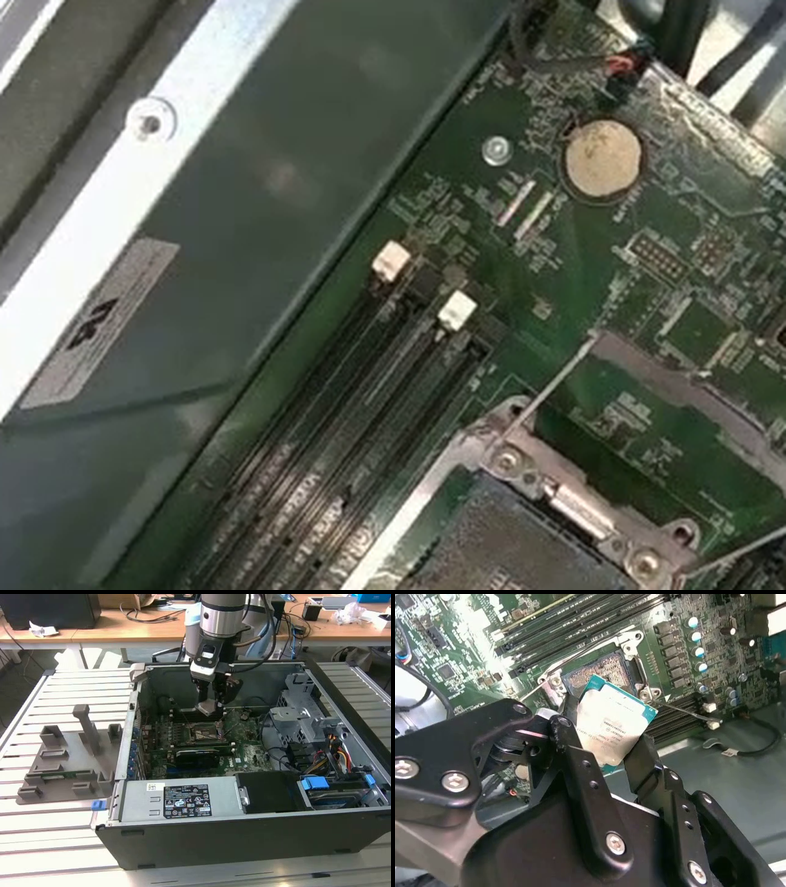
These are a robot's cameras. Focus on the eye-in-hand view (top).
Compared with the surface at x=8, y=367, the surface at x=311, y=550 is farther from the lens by 5.7 in.
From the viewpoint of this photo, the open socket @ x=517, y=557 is 9.1 in away.
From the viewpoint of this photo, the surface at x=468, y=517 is 9.2 in away.
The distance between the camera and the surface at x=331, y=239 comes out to 9.2 in.
